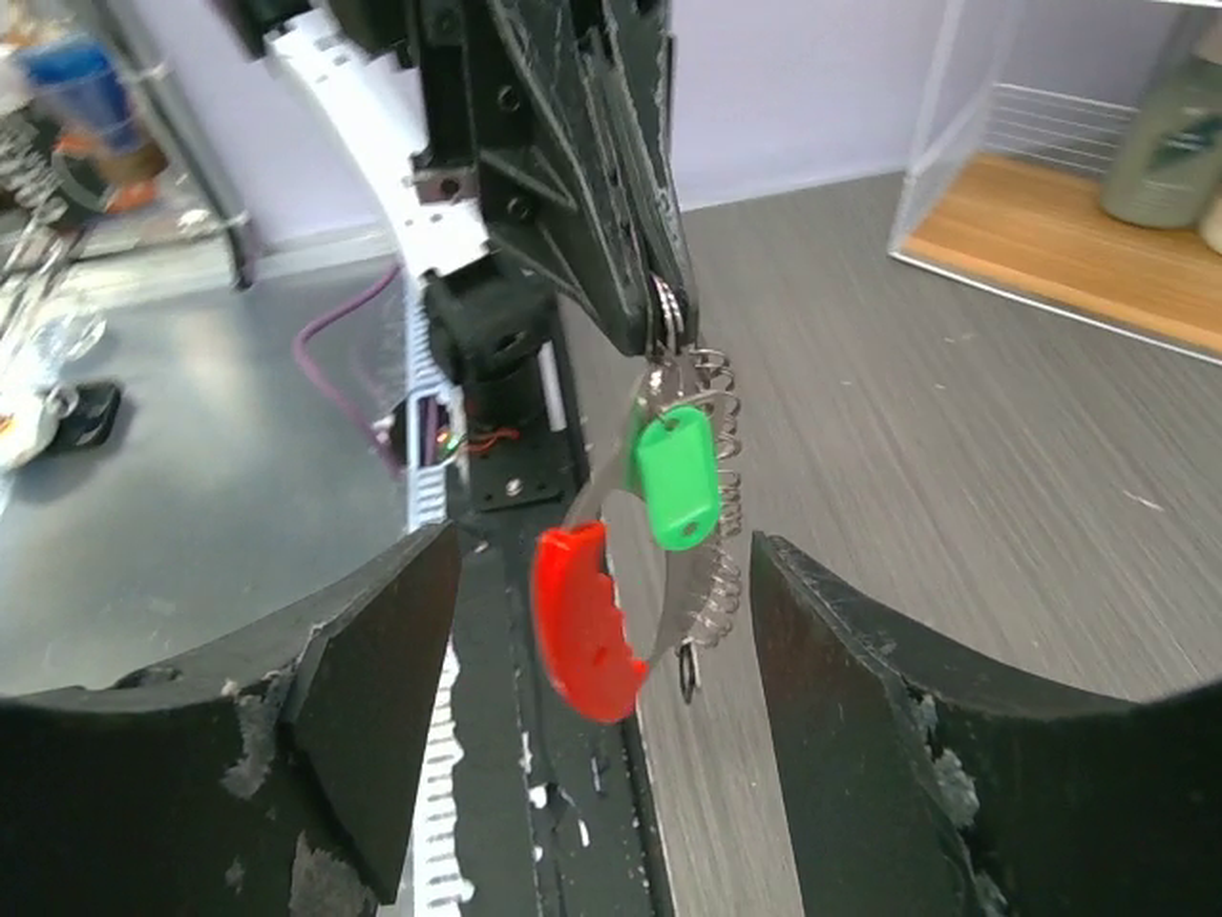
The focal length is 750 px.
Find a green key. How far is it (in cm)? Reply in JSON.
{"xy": [676, 449], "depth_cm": 17.3}
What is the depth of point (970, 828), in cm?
6.1
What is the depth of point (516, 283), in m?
0.505
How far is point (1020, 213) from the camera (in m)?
0.697
